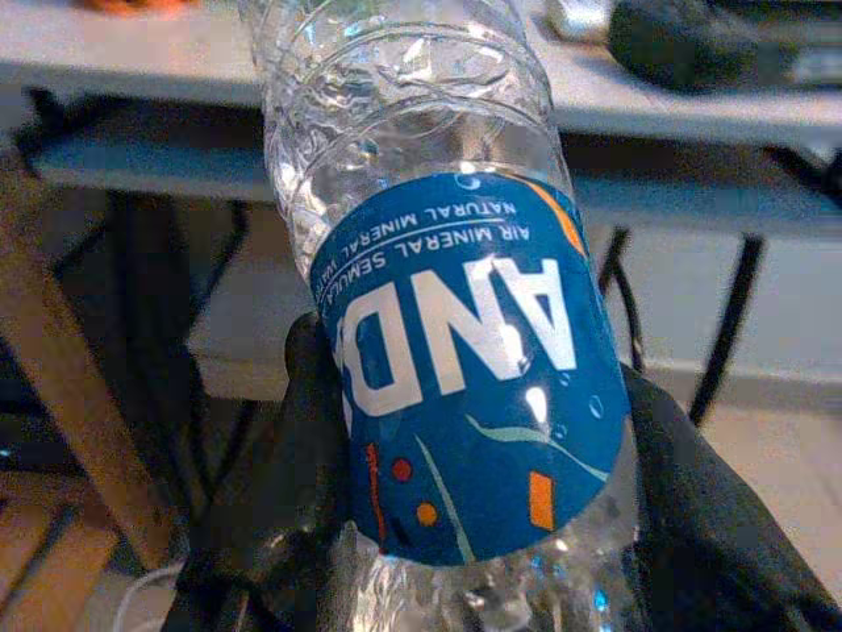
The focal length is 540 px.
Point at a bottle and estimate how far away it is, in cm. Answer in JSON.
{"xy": [497, 490], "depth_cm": 5.9}
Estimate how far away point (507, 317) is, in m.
0.064
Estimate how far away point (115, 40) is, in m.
0.308
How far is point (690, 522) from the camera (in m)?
0.059
